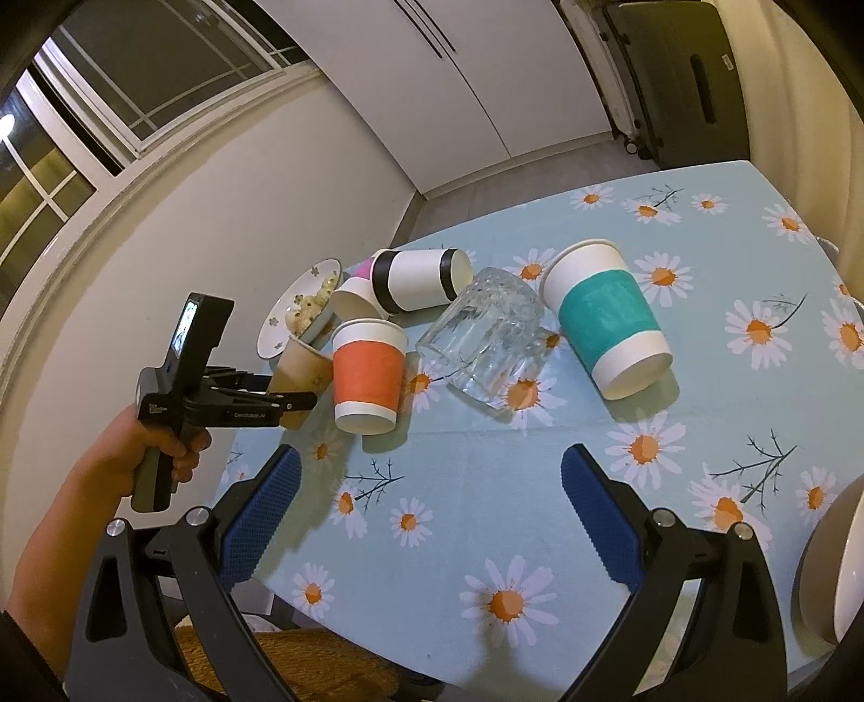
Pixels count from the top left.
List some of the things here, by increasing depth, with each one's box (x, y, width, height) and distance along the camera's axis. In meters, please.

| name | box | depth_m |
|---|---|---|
| teal paper cup | [539, 239, 133, 161] | 0.183 |
| clear glass mug | [416, 267, 133, 141] | 0.245 |
| orange paper cup | [333, 318, 74, 117] | 0.291 |
| black striped white cup | [370, 248, 103, 66] | 0.328 |
| white bowl | [257, 259, 85, 100] | 0.555 |

